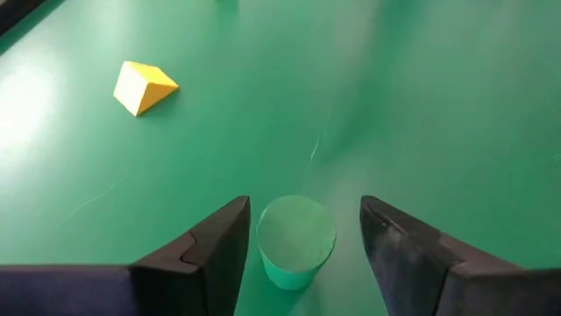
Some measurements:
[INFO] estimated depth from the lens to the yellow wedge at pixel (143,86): 20 cm.
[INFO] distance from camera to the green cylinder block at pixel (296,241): 11 cm.
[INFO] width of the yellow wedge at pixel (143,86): 4 cm.
